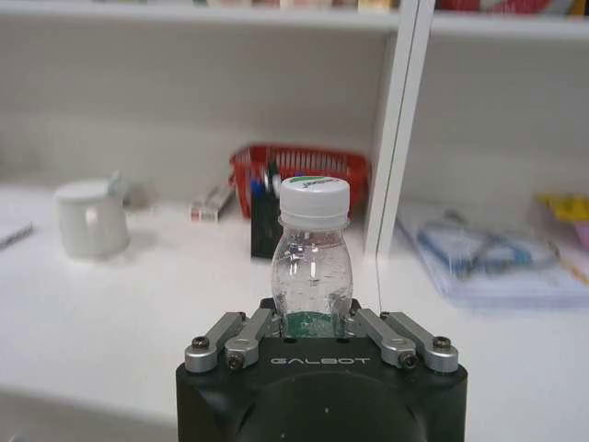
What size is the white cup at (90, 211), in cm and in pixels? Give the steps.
Real size ≈ 11.0 cm
Opposite edges: (86, 181), (98, 257)
Apparent size = √((98 − 86)² + (257 − 181)²) = 77 px
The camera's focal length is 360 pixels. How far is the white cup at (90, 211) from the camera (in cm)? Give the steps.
Distance = focal length × real size / apparent size = 360 × 11.0 / 77 = 51.4 cm
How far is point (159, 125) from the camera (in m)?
0.791
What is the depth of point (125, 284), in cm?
45.4
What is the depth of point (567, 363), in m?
0.371
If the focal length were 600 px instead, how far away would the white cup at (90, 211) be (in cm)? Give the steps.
Distance = focal length × real size / apparent size = 600 × 11.0 / 77 = 85.7 cm
